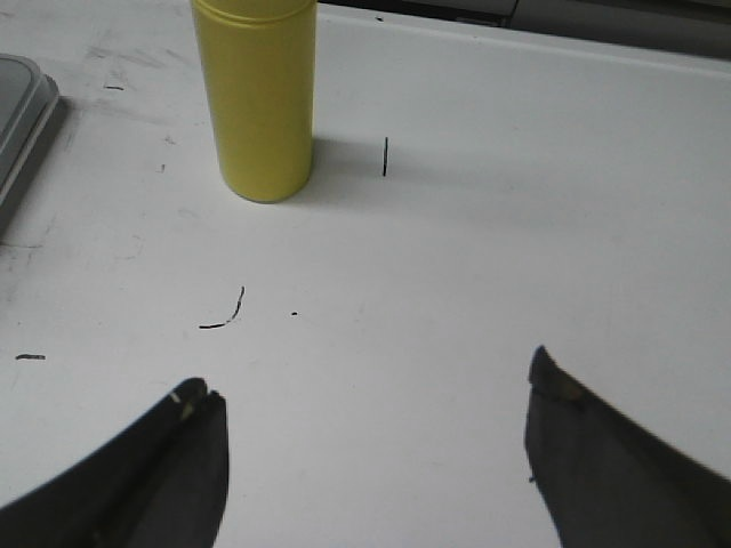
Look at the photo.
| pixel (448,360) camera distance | 14 in |
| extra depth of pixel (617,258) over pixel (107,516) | 13 in |
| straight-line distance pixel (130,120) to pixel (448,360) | 11 in |
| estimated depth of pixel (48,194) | 15 in |
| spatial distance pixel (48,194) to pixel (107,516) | 14 in |
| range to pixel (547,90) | 19 in |
